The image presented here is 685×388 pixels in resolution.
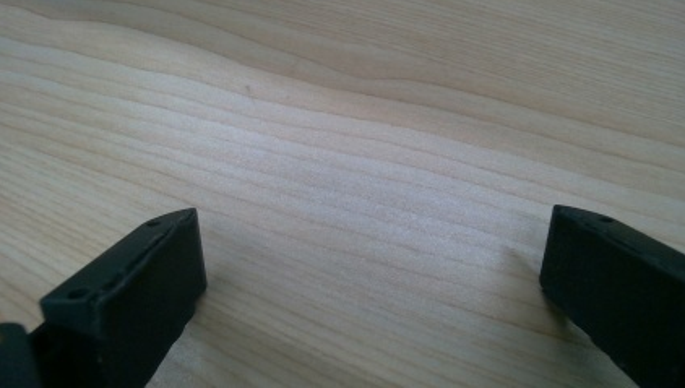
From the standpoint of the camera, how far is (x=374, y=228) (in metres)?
0.11

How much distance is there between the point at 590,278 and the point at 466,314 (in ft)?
0.11

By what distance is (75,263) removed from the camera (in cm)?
10.0

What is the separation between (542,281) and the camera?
0.318 feet

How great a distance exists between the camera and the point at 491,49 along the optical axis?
0.461 feet

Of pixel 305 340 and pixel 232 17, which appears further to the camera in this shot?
pixel 232 17

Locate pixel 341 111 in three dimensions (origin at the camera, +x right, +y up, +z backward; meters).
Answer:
(0.000, 0.029, -0.125)

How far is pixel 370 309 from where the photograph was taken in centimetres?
9.5

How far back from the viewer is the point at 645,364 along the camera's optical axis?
61 millimetres

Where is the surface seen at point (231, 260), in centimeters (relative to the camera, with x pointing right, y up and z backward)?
(-3.2, -1.9, -10.1)

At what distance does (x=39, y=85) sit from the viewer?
0.13m

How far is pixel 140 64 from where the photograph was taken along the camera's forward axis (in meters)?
0.13

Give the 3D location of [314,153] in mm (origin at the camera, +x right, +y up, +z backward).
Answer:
(-9, 13, -117)

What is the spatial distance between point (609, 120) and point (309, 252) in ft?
0.38

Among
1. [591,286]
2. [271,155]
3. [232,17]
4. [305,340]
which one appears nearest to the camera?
[591,286]

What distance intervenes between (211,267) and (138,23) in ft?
0.37

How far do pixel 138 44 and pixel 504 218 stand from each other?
0.492 ft

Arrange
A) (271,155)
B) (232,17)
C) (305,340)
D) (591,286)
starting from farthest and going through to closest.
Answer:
(232,17) > (271,155) > (305,340) > (591,286)

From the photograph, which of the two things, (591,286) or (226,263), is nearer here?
(591,286)

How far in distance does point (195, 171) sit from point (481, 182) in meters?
0.09

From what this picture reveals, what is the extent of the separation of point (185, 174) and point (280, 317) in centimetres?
5.5

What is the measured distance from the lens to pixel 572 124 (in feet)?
0.41
